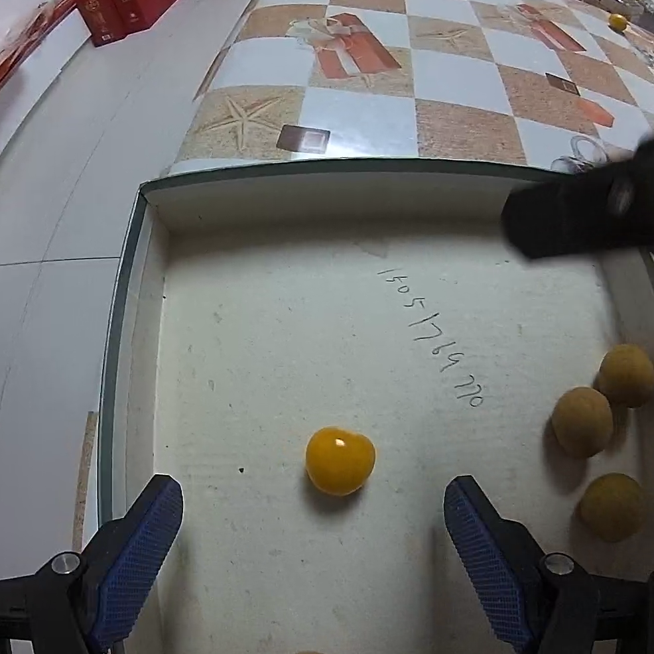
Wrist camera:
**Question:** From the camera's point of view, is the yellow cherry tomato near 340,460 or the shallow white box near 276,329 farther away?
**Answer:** It would be the shallow white box.

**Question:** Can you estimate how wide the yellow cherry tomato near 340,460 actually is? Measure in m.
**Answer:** The yellow cherry tomato near 340,460: about 0.022 m.

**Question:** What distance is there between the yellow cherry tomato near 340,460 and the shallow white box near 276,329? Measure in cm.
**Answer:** Straight line: 5.7 cm.

